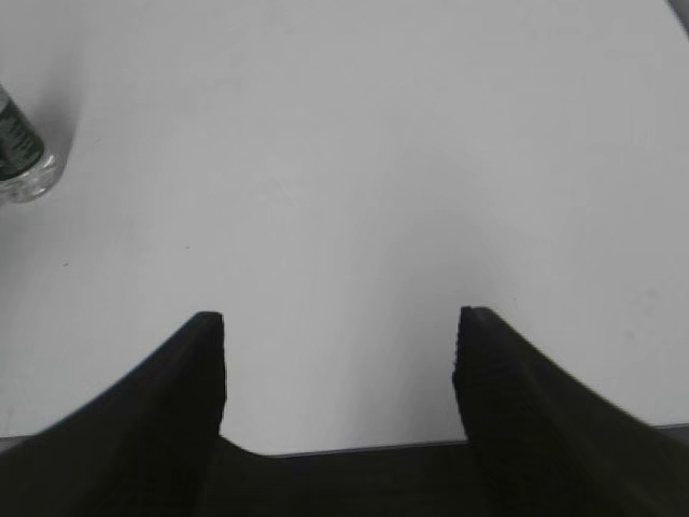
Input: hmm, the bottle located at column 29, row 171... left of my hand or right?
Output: left
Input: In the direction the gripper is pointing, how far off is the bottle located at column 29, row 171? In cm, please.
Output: 32.2
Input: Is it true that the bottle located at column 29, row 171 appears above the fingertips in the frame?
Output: yes
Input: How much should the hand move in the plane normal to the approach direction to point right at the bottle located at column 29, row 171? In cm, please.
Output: left by 24.7 and down by 5.6
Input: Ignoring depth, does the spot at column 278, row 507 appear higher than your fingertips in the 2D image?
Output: no
